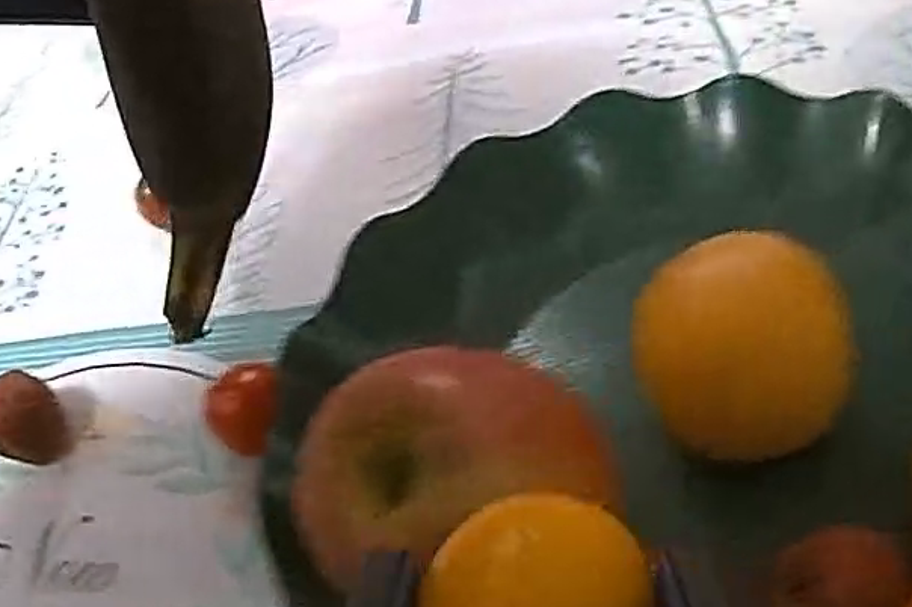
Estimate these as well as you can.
apple visible? Answer yes or no.
=> Yes.
What is the distance between the camera and the banana? Tell me briefly. It may not be in the frame, in which case answer 'N/A'.
=> 16.1 cm, roughly.
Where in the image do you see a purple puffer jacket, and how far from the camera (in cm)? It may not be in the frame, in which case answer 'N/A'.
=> N/A
Do you have the yellow-orange citrus in sight? Answer yes or no.
=> Yes.
